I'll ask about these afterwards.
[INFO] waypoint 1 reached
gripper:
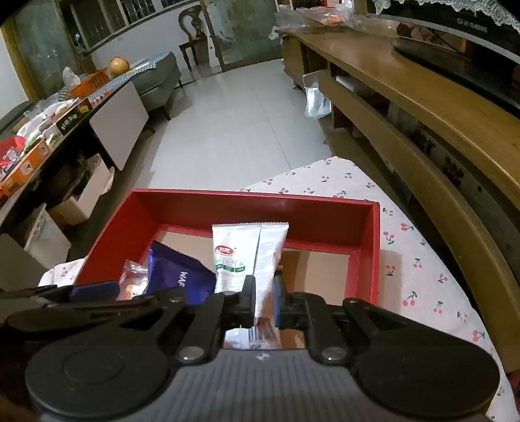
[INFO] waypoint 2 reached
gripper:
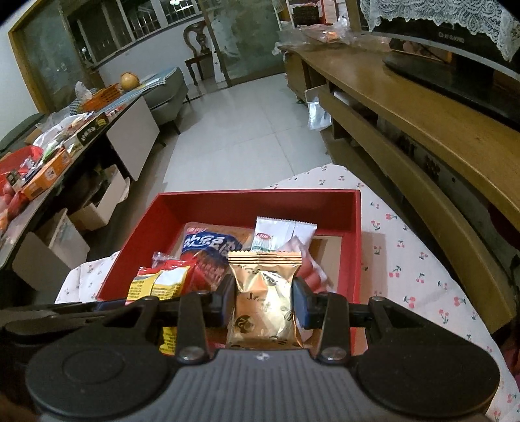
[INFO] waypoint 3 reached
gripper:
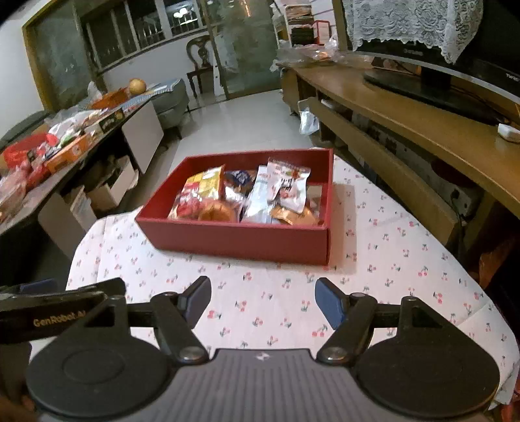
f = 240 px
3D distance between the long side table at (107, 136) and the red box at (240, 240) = 85.5 centimetres
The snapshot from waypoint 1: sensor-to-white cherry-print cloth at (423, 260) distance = 22.3 centimetres
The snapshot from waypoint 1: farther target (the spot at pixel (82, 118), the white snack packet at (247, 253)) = The spot at pixel (82, 118)
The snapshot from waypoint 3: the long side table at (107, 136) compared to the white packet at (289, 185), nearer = The white packet
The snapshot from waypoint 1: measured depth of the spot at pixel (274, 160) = 87.5 centimetres
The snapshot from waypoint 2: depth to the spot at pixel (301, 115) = 126.4 centimetres
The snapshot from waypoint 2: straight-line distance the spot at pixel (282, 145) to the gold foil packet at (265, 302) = 103.4 centimetres
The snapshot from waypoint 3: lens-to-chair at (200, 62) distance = 304.5 centimetres
